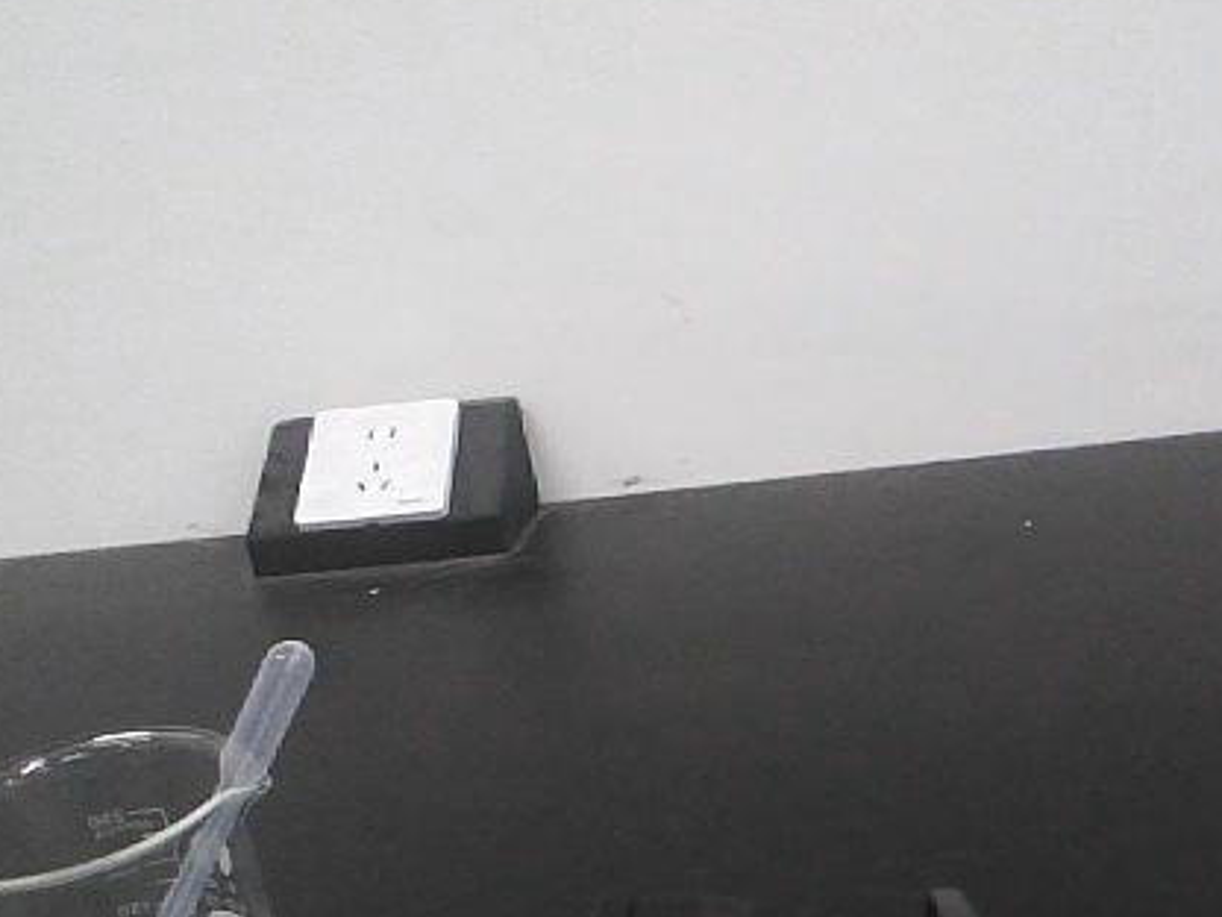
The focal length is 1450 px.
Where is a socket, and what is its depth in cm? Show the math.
Pixel: (392, 480)
Edge pixels: (257, 497), (532, 470)
Apparent size = sqrt((532 - 257)^2 + (497 - 470)^2) = 276 px
True size ≈ 15.2 cm
Distance from the camera = focal length * true size / apparent size = 1450 * 15.2 / 276 = 79.9 cm
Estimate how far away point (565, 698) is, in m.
0.61
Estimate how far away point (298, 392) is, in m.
0.86
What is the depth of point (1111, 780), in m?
0.49
